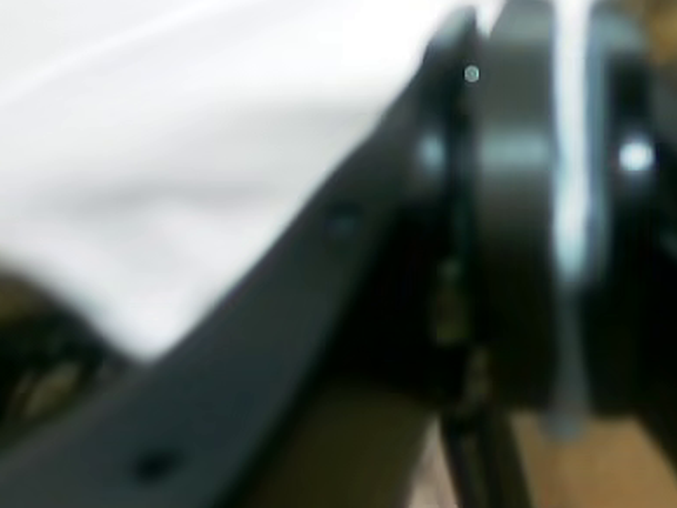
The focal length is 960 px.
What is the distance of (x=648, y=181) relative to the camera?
8.7 centimetres

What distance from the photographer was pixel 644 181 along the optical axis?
8.7 cm

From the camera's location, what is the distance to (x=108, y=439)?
0.068 meters

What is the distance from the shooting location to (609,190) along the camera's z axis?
9.0 centimetres

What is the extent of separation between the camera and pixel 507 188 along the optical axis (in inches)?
3.52

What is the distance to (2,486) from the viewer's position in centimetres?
6.5
